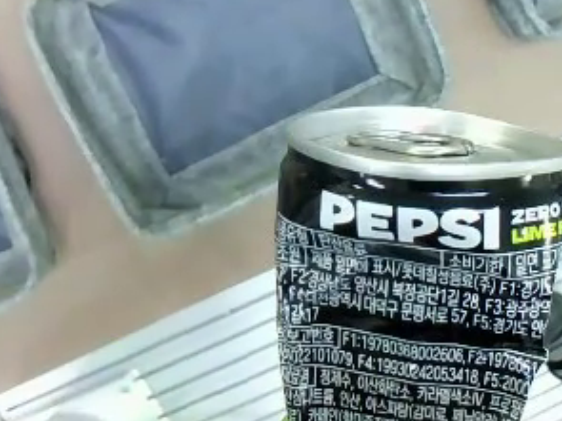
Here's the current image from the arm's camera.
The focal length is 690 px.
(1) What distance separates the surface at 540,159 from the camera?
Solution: About 97 mm
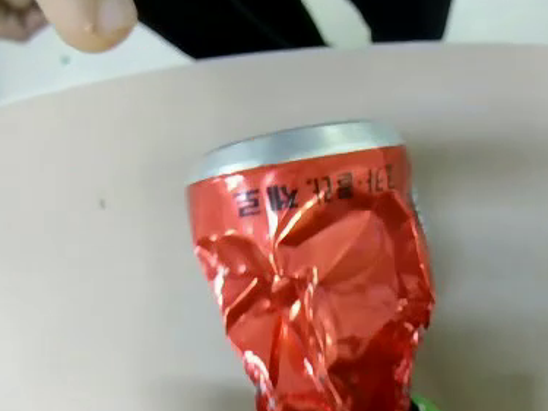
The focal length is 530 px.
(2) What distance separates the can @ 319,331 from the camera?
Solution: About 104 mm
